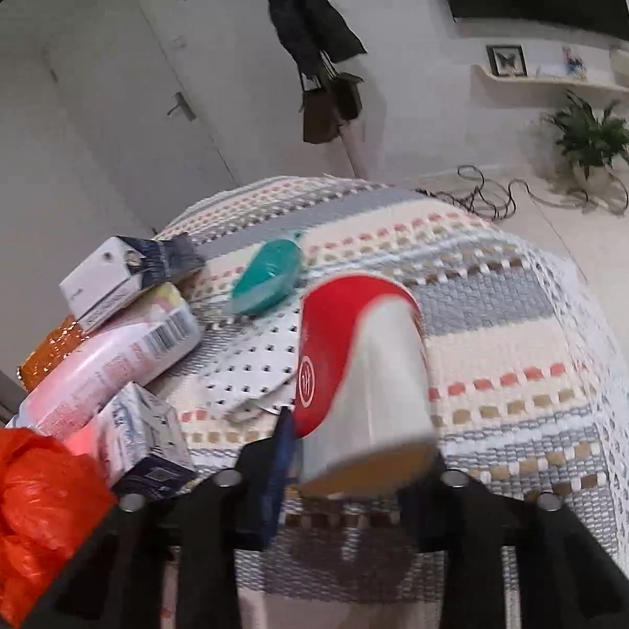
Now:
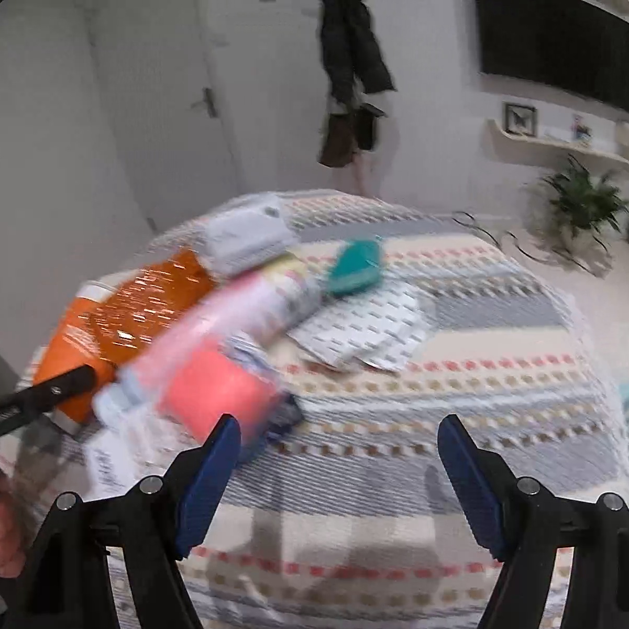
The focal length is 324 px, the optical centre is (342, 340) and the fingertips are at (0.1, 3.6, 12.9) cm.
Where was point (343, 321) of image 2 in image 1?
[235, 359]
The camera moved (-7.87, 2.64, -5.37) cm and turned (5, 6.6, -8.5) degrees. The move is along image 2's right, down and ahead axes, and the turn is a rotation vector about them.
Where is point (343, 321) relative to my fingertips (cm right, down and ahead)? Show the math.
Same point in image 1: (235, 359)
Lens distortion: small
Without the rotation = (235, 359) rotated by (-5, -6.6, 8.5) degrees = (187, 369)
Parallax in x = 187 − 343 = -156 px
Pixels from centre = 187 − 342 = -155 px
Depth = (focal length × move right − pixels from centre × move ahead) ÷ parallax = (324 × (-7.87) − (-155) × (-5.37)) ÷ (-156) = (-2549.88 − 832.35) ÷ (-156) = -3382.23 ÷ (-156) = 21.7 cm
Right of the camera = (x − centre x) × depth ÷ focal length = (343 − 342) × 21.7 ÷ 324 = 0.1 cm
Down from the camera = (y − centre y) × depth ÷ focal length = (321 − 340) × 21.7 ÷ 324 = -1.3 cm
From the fingertips = (right, down, depth) − fingertips = (0.1, -1.3, 21.7) − (0.1, 3.6, 12.9) = (0.0, -4.9, 8.8) cm
Between the fingers? no
